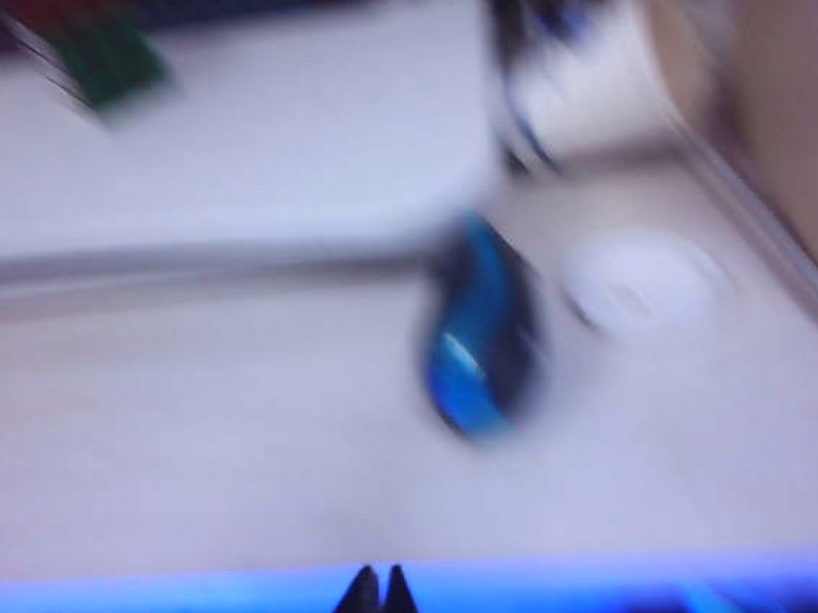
the blue-and-black mouse width estimate (mm) = 40
the blue-and-black mouse distance to camera (mm) = 241
longest extent of the blue-and-black mouse (mm) = 86
